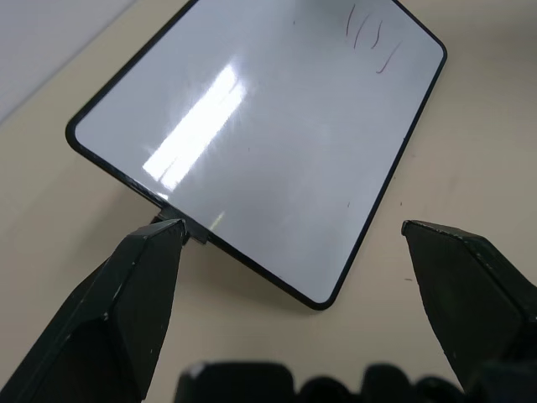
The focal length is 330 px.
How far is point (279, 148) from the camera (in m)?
0.24
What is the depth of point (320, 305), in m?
0.22
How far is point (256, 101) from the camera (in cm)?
23.5
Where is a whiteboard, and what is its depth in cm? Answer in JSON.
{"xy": [262, 117], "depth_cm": 23.5}
